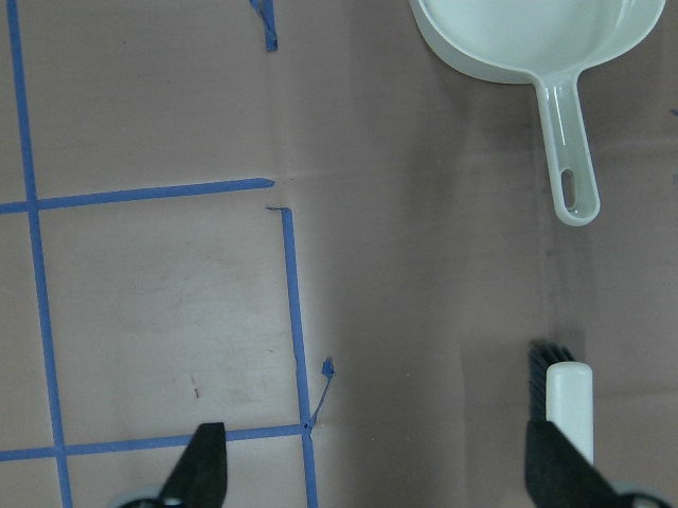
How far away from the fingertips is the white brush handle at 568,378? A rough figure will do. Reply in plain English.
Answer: The gap between the jaw tips and the white brush handle at 568,378 is about 31 centimetres.
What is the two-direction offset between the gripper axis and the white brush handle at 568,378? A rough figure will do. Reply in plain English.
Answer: The alignment correction needed for the white brush handle at 568,378 in the gripper frame is 17 centimetres to the right and 7 centimetres down.
